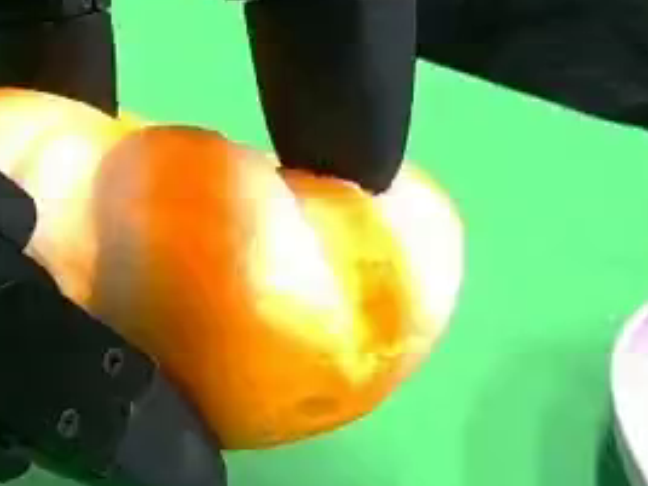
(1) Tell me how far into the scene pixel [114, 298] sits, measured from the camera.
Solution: Somewhere near 12.4 cm.
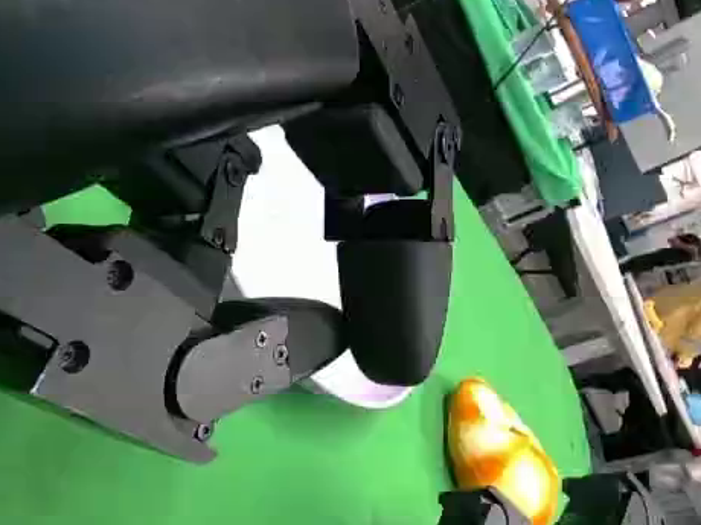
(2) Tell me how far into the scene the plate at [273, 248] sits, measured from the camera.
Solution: Somewhere near 29.4 cm.
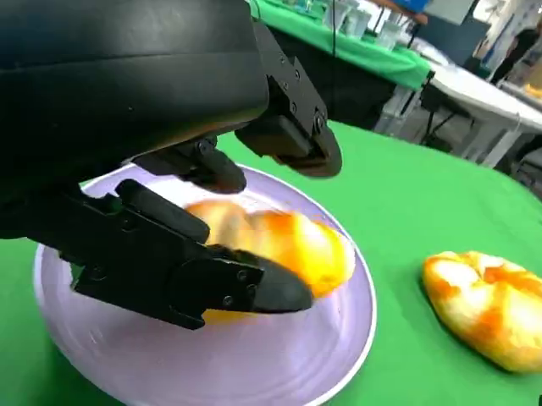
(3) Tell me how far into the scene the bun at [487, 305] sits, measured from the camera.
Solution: Somewhere near 22.8 cm.
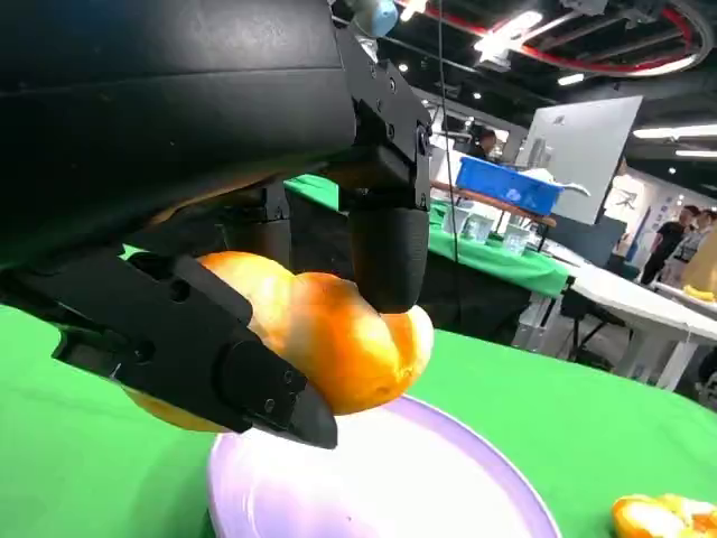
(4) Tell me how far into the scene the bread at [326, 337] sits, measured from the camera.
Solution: Somewhere near 12.5 cm.
